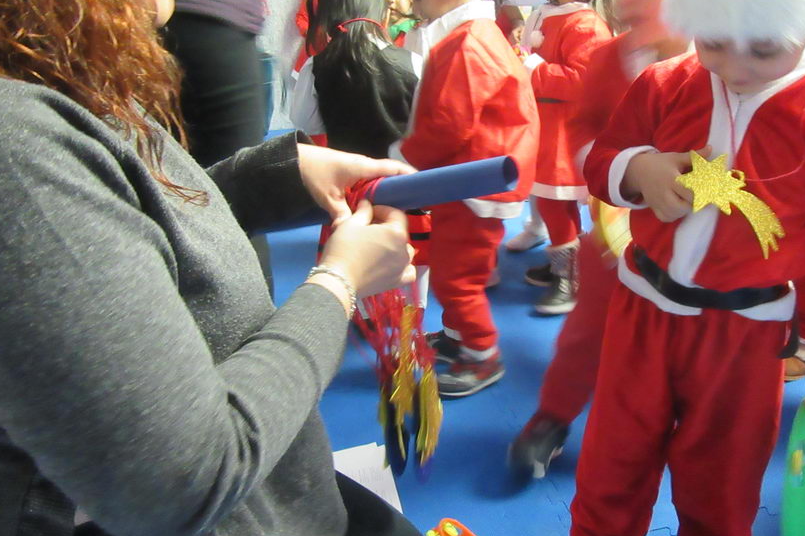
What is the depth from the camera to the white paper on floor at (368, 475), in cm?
145.2
